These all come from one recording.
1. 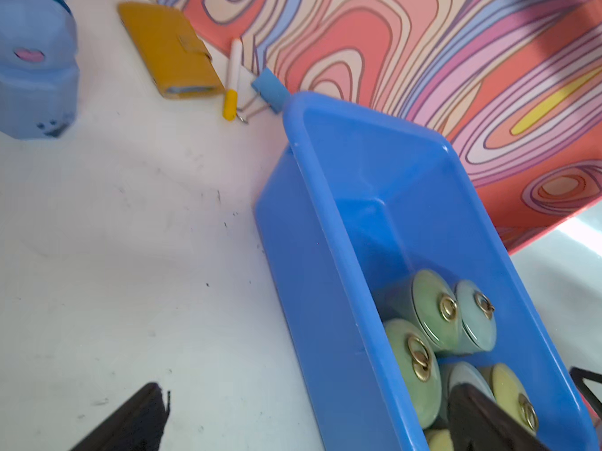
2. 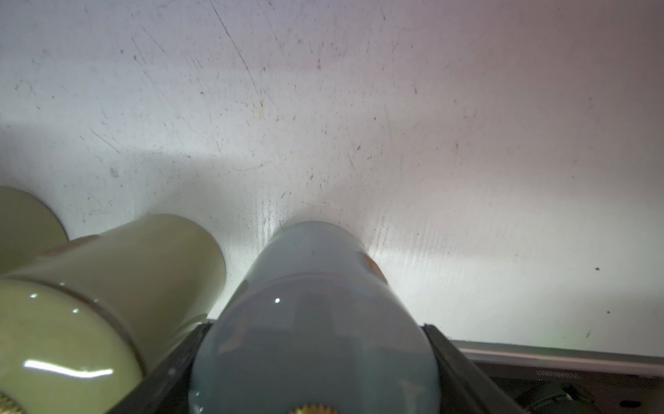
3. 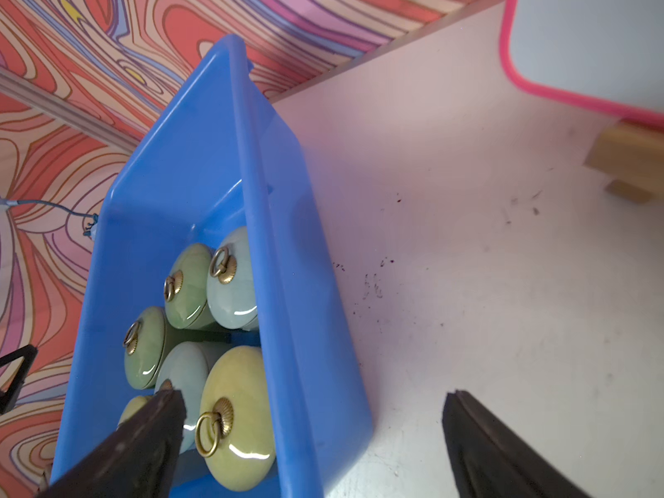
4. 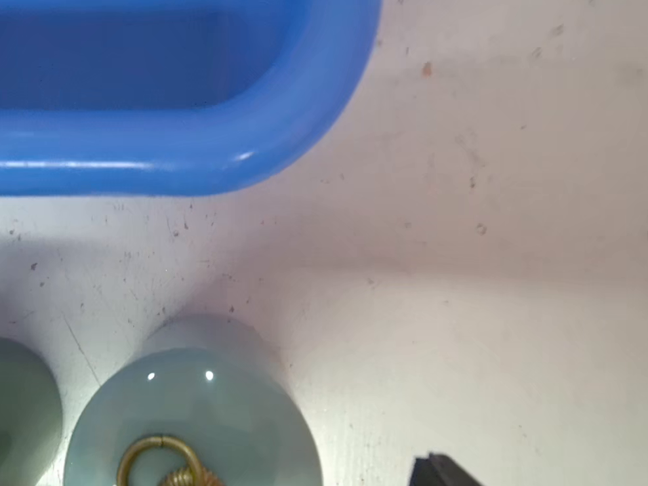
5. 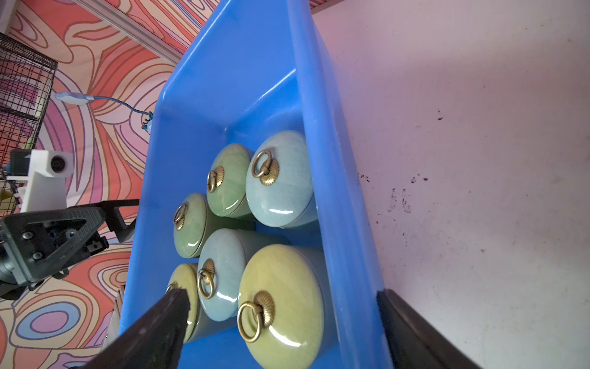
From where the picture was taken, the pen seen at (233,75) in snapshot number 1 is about 0.385 metres away.
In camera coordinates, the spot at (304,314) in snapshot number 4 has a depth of 0.222 metres.
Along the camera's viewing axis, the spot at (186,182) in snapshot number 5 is 0.336 metres out.
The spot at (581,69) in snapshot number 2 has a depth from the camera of 0.135 metres.
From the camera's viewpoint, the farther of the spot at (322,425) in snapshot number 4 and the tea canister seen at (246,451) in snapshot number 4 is the spot at (322,425) in snapshot number 4.
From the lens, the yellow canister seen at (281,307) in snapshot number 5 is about 0.137 metres away.
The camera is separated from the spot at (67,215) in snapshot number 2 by 0.161 metres.
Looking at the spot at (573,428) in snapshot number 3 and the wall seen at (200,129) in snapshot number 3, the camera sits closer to the spot at (573,428) in snapshot number 3.
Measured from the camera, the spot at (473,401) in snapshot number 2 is 0.066 metres away.
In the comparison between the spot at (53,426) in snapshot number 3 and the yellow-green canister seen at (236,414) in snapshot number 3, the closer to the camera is the yellow-green canister seen at (236,414) in snapshot number 3.
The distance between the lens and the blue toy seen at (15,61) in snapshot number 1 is 0.183 metres.
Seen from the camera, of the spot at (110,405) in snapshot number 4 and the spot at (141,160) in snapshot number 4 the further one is the spot at (110,405) in snapshot number 4.
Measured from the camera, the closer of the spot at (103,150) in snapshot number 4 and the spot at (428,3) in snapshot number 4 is the spot at (103,150) in snapshot number 4.
